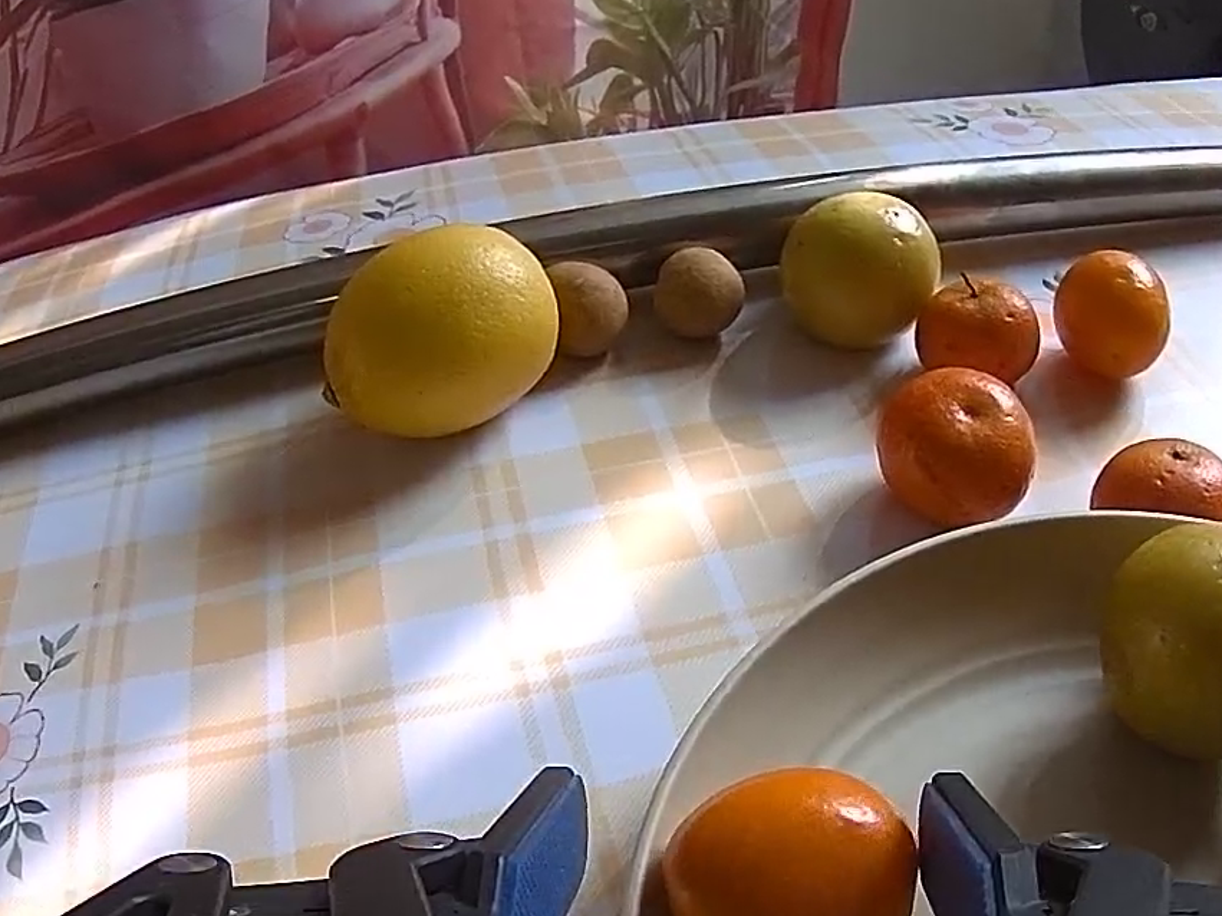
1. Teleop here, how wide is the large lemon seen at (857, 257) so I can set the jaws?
Somewhere near 1.8 inches.
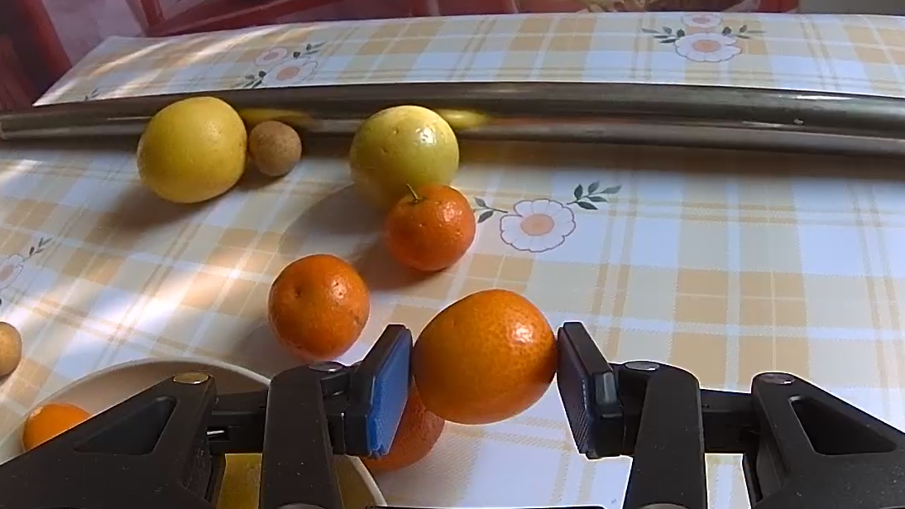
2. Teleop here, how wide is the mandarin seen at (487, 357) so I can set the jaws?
Somewhere near 1.3 inches.
